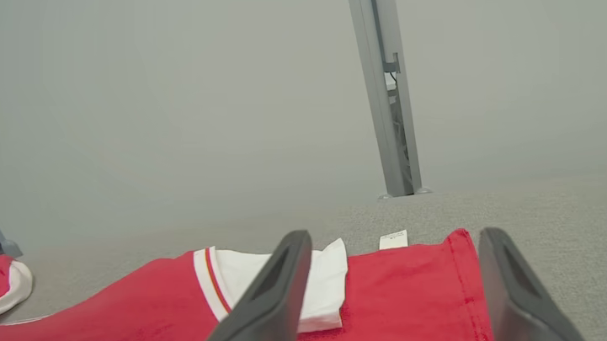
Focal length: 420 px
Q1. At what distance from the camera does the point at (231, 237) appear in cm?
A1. 49 centimetres

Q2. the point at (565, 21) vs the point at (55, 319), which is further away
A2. the point at (565, 21)

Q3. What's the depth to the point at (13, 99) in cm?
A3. 97 centimetres

